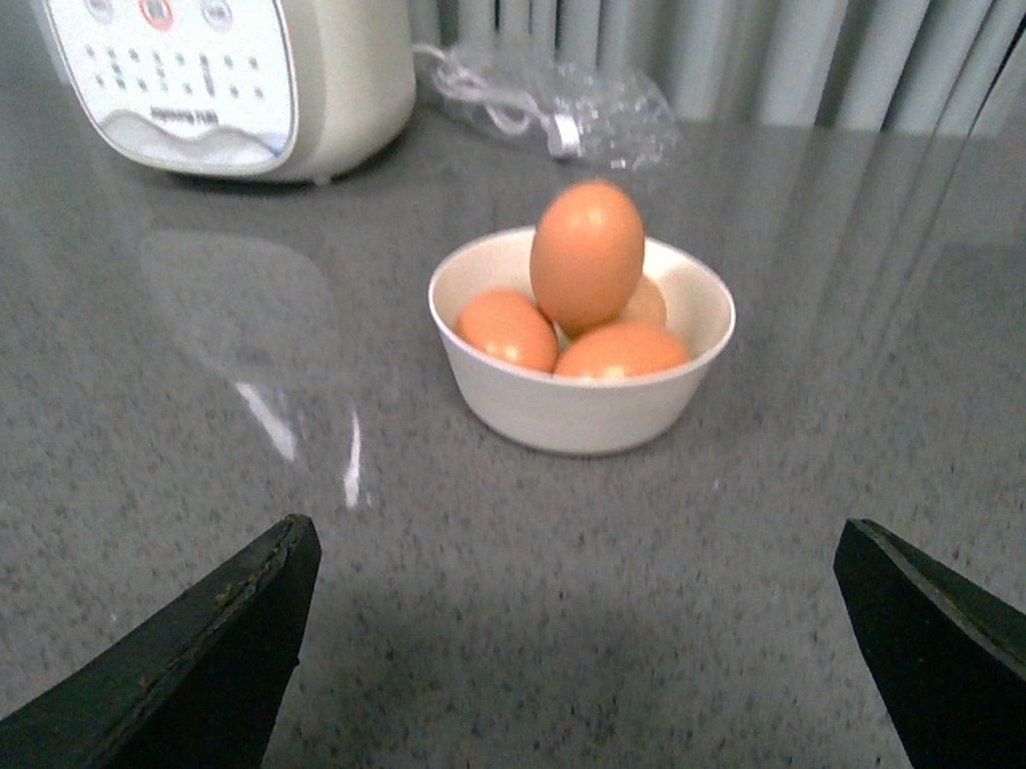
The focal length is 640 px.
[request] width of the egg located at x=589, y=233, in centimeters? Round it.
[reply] 4 cm
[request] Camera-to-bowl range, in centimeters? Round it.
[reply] 22 cm
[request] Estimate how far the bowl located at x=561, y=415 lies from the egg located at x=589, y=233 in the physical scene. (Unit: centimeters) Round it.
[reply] 7 cm
